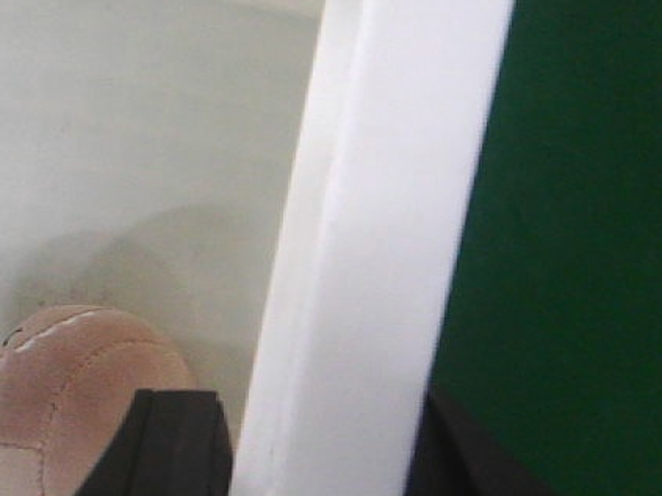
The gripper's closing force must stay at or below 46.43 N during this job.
**Question:** What distance separates the round stitched pinkish ball at pixel (61, 406) from the camera in inches?
**Answer:** The depth of the round stitched pinkish ball at pixel (61, 406) is 9.1 inches.

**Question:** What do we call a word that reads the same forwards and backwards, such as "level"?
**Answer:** A word that reads the same in both directions is called a palindrome.

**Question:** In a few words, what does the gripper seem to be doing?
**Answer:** Reaching around a white bar or edge

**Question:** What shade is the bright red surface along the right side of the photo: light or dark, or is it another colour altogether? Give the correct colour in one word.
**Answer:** Green

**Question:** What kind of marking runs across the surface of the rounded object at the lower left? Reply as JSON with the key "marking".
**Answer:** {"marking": "stitched seams"}

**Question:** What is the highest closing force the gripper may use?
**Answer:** The gripper may use a closing force of at most 46.43 N.

**Question:** Find the distance between the round stitched pinkish ball at pixel (61, 406) and the point at (517, 273). Report lengths in inches.
**Answer:** The actual distance between the round stitched pinkish ball at pixel (61, 406) and the point at (517, 273) is close to 10.1 inches.

